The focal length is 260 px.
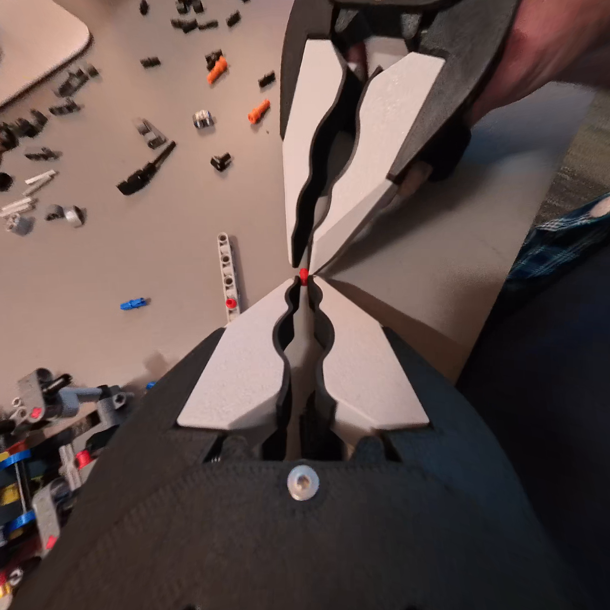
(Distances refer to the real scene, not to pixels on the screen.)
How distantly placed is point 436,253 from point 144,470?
17.9 centimetres

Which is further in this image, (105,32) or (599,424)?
(105,32)

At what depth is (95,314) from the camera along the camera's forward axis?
0.172 metres

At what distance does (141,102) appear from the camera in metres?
0.226

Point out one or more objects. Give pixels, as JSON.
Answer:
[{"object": "small red plastic peg", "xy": [303, 276]}]

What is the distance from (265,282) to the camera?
17.0cm

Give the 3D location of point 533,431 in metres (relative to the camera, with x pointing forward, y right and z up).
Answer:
(0.108, 0.097, -0.054)

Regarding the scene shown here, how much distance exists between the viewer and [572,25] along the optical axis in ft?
0.351

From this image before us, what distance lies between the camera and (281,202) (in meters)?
0.187

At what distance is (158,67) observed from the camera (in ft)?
0.778

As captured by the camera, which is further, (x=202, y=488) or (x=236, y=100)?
(x=236, y=100)

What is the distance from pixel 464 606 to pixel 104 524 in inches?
2.38

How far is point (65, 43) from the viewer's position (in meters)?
0.250

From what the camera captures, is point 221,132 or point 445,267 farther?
point 221,132

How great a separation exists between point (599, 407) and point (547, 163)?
17.3cm

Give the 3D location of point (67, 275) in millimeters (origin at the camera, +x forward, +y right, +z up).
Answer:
(182, -169, 21)

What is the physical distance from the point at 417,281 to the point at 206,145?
0.637 feet

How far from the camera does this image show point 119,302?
0.569 ft
